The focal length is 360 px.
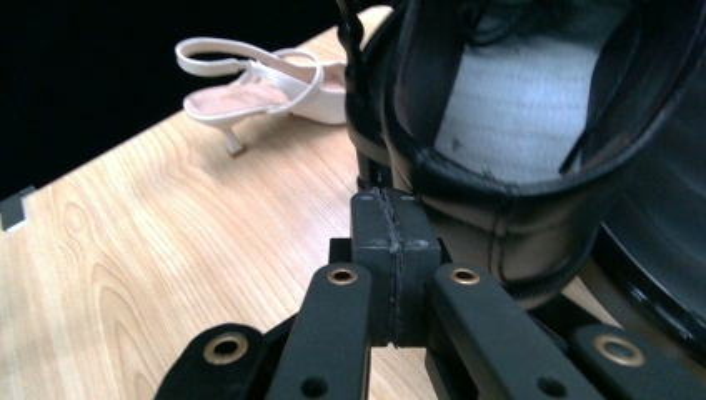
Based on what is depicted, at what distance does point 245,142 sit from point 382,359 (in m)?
0.261

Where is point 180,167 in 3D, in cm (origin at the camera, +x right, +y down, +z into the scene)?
(-18.0, -3.4, 37.9)

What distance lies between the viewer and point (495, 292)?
66 mm

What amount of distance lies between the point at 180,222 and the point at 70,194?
14.6 centimetres

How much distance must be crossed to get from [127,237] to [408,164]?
1.073 ft

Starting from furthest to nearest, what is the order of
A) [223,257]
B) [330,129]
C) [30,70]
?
1. [30,70]
2. [330,129]
3. [223,257]

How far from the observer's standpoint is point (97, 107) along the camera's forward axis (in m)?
0.506

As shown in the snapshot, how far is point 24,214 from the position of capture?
1.209ft

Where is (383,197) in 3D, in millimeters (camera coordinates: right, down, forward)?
(9, -1, 103)

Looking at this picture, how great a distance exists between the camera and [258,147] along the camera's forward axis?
0.382 meters

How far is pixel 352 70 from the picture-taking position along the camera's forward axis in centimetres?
23.2

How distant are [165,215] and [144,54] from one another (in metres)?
0.325

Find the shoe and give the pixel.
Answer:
(515, 167)

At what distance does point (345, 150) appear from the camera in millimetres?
362

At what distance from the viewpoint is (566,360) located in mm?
50

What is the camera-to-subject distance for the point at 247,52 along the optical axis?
1.144 feet

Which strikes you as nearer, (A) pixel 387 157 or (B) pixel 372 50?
(A) pixel 387 157

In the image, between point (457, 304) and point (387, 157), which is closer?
point (457, 304)
